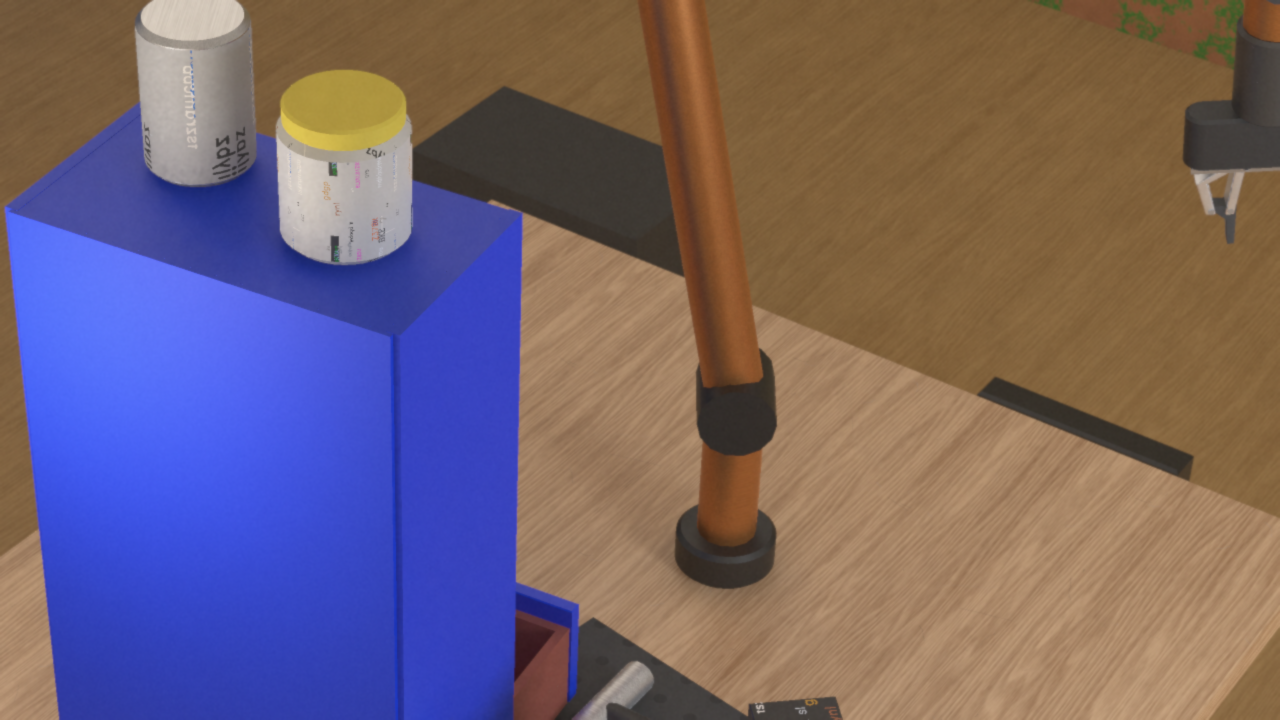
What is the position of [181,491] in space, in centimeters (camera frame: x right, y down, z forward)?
(-30.7, 8.8, 193.3)

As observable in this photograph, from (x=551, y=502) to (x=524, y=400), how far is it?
5.95 inches

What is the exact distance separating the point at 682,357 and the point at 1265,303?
6.695 feet

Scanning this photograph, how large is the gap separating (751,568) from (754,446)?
12.7 cm

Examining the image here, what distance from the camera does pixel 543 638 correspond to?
2.26m

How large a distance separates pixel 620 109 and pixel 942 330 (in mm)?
800

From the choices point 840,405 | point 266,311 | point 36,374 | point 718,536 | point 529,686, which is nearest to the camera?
point 266,311

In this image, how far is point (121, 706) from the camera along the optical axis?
6.841ft

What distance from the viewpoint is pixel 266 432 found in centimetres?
186.5

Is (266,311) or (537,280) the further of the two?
(537,280)

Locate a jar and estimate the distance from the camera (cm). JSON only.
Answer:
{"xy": [344, 167], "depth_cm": 178.4}

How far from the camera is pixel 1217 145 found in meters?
2.20

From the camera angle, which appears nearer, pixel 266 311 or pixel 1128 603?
pixel 266 311

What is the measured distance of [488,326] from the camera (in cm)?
189.2

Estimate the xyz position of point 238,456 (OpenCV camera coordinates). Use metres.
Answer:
(-0.263, 0.063, 1.889)

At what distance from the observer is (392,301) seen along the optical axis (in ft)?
5.91

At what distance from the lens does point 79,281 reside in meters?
1.87

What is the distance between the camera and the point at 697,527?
8.027 feet
